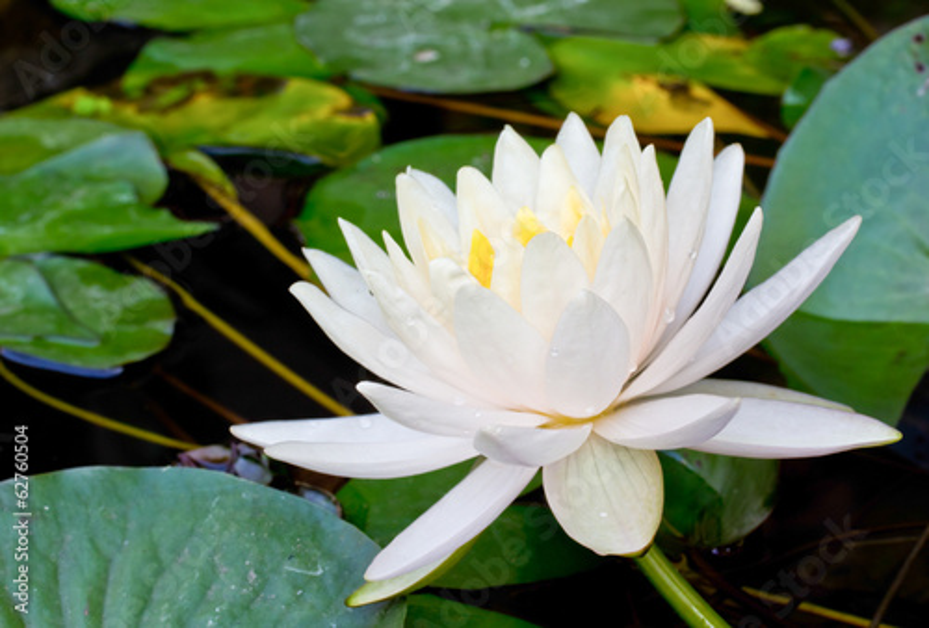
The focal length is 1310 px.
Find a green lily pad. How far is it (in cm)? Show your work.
Position in the image: (233, 117)
Edge pixels: (21, 110), (378, 125)
Size in pixels = sqrt((378 - 21)^2 + (125 - 110)^2) = 357 px
Actual size ≈ 11.7 cm
Depth = focal length * actual size / size in pixels = 1310 * 11.7 / 357 = 42.9 cm
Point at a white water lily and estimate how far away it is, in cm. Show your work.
Position in the image: (562, 339)
Edge pixels: (238, 428), (857, 227)
Size in pixels = sqrt((857 - 238)^2 + (428 - 227)^2) = 651 px
Actual size ≈ 11.8 cm
Depth = focal length * actual size / size in pixels = 1310 * 11.8 / 651 = 23.7 cm
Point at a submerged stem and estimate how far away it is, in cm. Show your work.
Position in the image: (244, 340)
Edge pixels: (127, 257), (350, 415)
Size in pixels = sqrt((350 - 127)^2 + (415 - 257)^2) = 273 px
Actual size ≈ 7.5 cm
Depth = focal length * actual size / size in pixels = 1310 * 7.5 / 273 = 36.0 cm
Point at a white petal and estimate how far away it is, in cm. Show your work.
Position in the image: (374, 456)
Edge pixels: (266, 454), (476, 454)
Size in pixels = 476 - 266 = 210 px
Actual size ≈ 3.8 cm
Depth = focal length * actual size / size in pixels = 1310 * 3.8 / 210 = 23.7 cm
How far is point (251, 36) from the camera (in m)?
0.480
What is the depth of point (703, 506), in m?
0.275
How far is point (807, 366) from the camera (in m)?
0.310
